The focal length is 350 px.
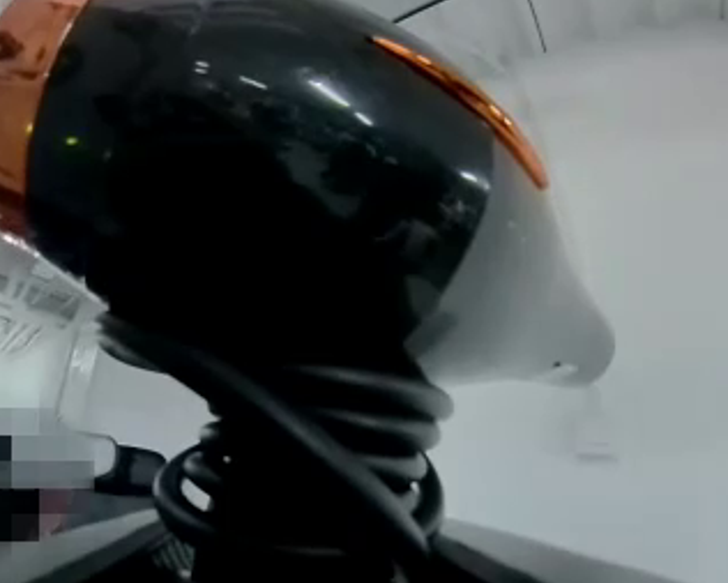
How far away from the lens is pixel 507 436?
2.415 ft

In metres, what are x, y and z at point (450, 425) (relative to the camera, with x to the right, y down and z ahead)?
(0.219, 0.320, 0.811)

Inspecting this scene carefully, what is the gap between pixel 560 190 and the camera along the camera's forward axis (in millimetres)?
934

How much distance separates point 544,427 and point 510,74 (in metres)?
1.22

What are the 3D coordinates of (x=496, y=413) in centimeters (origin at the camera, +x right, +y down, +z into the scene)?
(31.7, 27.7, 77.3)

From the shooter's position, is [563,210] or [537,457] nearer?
[537,457]

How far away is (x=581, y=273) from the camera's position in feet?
2.68

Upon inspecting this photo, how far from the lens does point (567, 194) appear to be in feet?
3.01

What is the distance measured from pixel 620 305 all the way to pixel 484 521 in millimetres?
575

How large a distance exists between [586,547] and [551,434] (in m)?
0.25

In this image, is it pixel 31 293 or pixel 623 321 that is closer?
pixel 623 321

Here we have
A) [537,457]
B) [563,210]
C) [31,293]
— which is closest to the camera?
[537,457]

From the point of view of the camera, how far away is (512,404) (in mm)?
766

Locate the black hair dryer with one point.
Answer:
[268, 199]

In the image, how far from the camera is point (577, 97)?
1.02m

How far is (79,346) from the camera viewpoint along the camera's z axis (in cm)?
259.8

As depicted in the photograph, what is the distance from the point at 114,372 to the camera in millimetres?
1955

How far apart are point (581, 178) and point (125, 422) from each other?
235.4 cm
